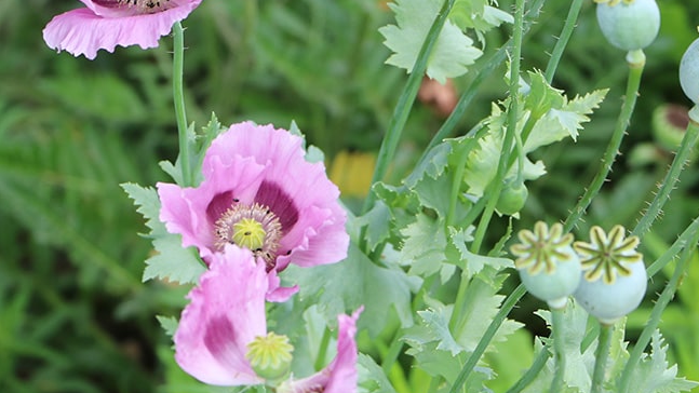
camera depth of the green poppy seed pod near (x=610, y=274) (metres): 0.81
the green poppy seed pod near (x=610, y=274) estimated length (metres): 0.04
